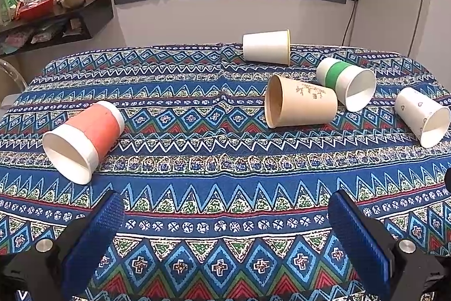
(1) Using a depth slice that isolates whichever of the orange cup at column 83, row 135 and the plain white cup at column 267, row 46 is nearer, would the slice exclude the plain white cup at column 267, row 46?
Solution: Yes.
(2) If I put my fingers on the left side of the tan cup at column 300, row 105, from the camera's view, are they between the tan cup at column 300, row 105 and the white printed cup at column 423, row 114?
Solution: No.
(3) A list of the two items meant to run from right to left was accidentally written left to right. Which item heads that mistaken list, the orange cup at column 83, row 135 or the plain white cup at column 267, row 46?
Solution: The orange cup.
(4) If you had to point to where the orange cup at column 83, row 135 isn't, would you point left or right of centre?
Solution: Right.
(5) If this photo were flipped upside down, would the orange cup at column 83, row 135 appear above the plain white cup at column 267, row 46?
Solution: Yes.
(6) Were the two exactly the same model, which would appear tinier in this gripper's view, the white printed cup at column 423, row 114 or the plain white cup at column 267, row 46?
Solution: The plain white cup.
